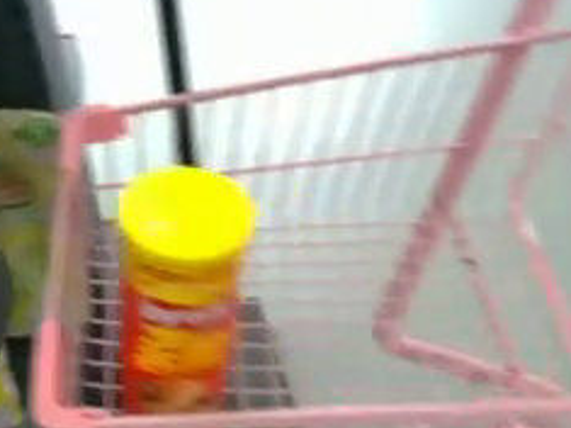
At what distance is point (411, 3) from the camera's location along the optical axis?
2.318 m

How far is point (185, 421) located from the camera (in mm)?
414

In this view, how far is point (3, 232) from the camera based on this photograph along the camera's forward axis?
0.699m

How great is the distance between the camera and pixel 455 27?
2.219 metres

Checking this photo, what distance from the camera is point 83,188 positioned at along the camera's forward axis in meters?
0.606

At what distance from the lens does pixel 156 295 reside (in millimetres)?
417

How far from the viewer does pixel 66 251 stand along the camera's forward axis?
534 millimetres

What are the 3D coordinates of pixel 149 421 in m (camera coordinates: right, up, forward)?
(-0.074, -0.112, 0.420)

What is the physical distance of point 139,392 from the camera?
479 mm

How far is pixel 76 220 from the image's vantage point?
22.93 inches
